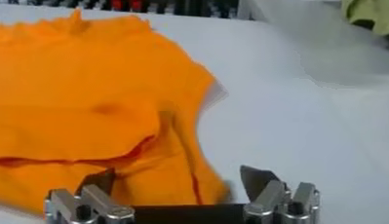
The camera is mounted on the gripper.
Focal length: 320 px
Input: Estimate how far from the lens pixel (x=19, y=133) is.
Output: 245 mm.
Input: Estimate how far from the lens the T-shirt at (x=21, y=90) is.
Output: 305 mm.
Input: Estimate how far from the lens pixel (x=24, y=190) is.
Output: 205 mm.
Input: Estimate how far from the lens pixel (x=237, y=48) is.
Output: 453 mm.
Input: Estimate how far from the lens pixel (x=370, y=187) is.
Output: 251 mm.
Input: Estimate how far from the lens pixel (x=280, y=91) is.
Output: 361 mm.
